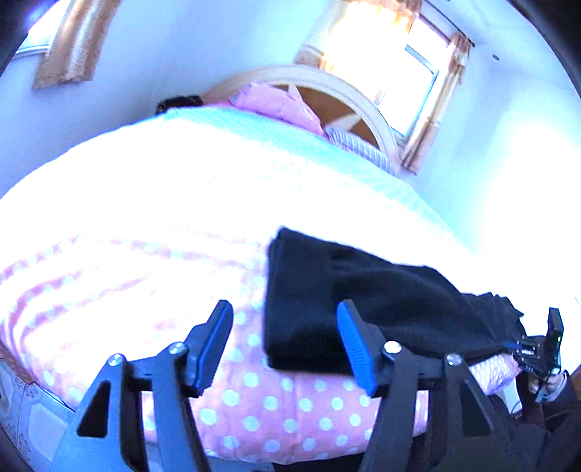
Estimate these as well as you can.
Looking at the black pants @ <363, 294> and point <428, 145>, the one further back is point <428, 145>.
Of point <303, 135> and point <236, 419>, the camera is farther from point <303, 135>.
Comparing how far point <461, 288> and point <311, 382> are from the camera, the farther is point <461, 288>.
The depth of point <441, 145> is one thousand seven hundred nine millimetres.
